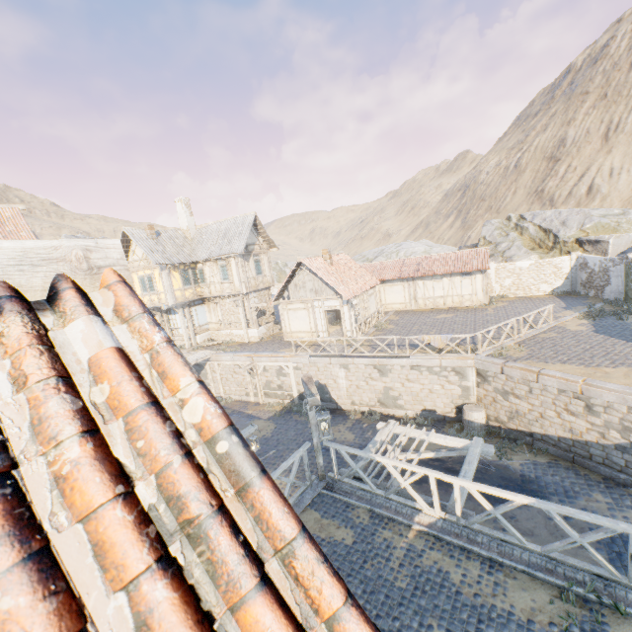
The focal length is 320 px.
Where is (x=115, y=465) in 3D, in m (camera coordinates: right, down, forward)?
(-0.60, 0.45, 0.94)

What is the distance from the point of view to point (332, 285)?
20.5 m

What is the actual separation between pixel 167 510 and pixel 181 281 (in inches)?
1020

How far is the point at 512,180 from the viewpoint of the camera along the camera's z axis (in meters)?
59.5

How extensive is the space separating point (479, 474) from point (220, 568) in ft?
46.8

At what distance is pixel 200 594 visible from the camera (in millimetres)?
842

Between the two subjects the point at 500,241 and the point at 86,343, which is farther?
the point at 500,241

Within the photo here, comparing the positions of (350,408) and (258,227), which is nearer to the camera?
(350,408)

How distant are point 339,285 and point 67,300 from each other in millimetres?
19990

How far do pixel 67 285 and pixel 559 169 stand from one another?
221 feet

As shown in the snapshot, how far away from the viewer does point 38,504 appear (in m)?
0.83

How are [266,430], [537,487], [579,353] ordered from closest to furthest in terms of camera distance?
1. [537,487]
2. [579,353]
3. [266,430]

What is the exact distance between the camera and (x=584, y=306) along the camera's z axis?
69.6ft

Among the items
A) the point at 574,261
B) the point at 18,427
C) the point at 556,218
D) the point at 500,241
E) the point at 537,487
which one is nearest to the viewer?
the point at 18,427

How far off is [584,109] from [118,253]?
8007 centimetres

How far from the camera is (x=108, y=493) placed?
2.82ft

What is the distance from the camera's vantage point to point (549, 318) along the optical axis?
1820 centimetres

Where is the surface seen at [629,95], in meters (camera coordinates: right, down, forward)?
(48.21, -33.94, 48.59)

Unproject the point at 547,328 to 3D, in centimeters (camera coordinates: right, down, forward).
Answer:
(1308, 70, 1784)

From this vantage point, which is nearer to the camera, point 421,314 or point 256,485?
point 256,485

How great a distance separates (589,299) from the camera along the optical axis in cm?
2278

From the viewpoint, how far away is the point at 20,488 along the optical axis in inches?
32.4

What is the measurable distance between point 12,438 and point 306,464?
8009 millimetres
